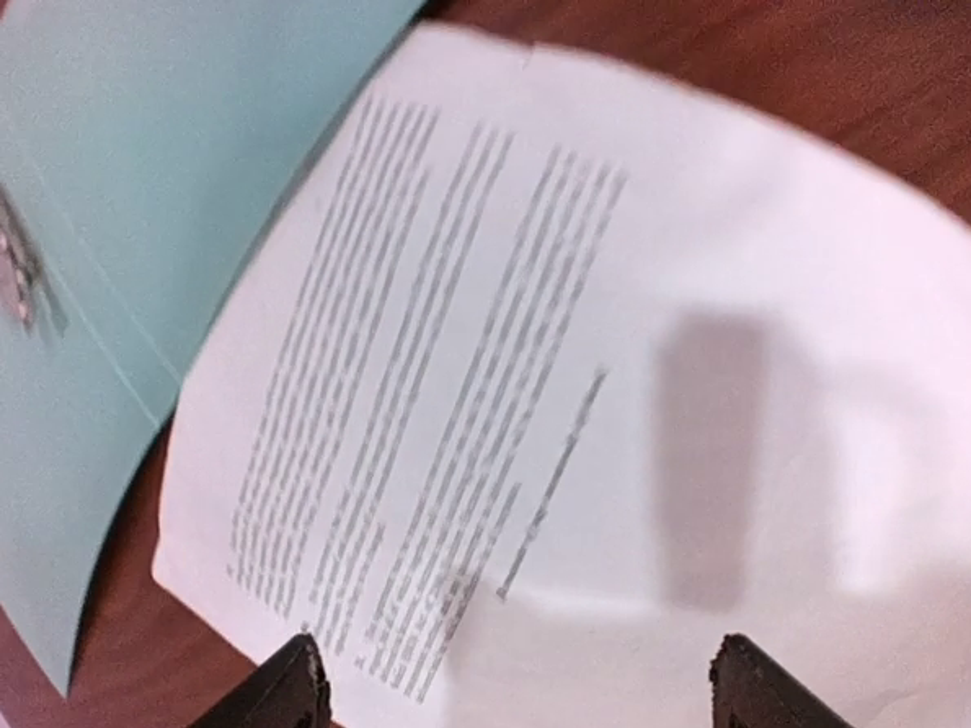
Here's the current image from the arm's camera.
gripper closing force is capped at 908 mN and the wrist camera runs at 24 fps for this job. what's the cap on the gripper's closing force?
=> the closing force is capped at 908 mN.
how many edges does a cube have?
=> twelve edges
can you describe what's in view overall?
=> a white sheet with several blocks of blurry printed text lies at an angle, with a pale blue-green flat item beside it on the left. there are shadows across the blank part of the sheet, and two dark gripper tips poke in at the bottom edge.
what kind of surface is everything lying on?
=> it looks like a reddish-brown wooden surface.
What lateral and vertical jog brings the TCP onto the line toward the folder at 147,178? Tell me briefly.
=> Roughly 12.9 cm to the left and 8.6 cm up.
